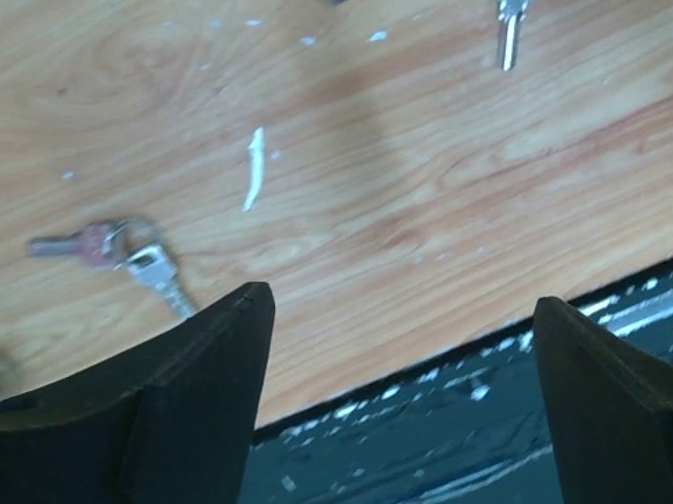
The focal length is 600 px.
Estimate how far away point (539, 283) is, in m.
0.27
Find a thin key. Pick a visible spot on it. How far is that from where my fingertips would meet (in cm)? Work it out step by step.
Where the fingertips would meet: at (401, 307), depth: about 14.9 cm
Thin key: at (94, 243), depth: about 24.0 cm
Ahead = object depth - fingertip depth = 24.0 - 14.9 = 9.1 cm
Right of the fingertips: about -12.5 cm
Down from the fingertips: about -1.4 cm
Straight-line distance = sqrt(ahead^2 + right^2 + down^2) = sqrt(9.1^2 + (-12.5)^2 + (-1.4)^2) = 15.5 cm
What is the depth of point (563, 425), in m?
0.12
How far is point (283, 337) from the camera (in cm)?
26.5
